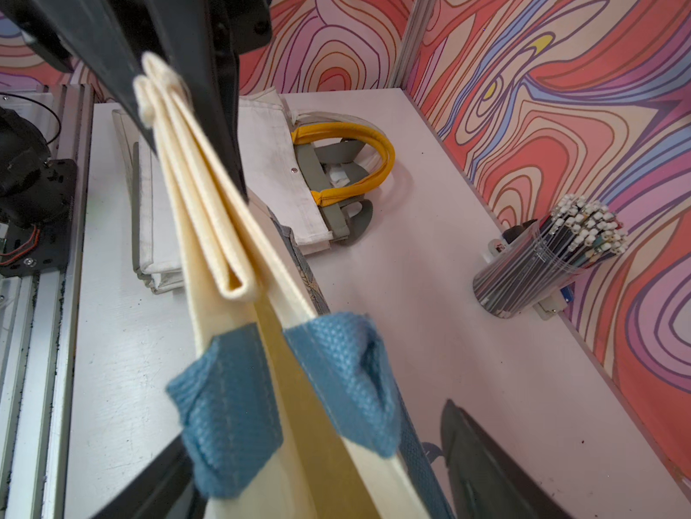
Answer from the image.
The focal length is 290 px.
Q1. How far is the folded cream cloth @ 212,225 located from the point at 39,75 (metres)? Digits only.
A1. 0.777

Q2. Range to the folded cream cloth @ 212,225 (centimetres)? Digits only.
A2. 7.5

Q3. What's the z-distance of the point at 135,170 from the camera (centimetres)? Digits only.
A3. 43.6

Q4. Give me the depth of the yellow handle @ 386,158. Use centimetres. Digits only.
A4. 53.7

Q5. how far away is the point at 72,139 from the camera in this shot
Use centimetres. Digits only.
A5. 49.9

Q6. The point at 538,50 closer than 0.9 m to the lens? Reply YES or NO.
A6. YES

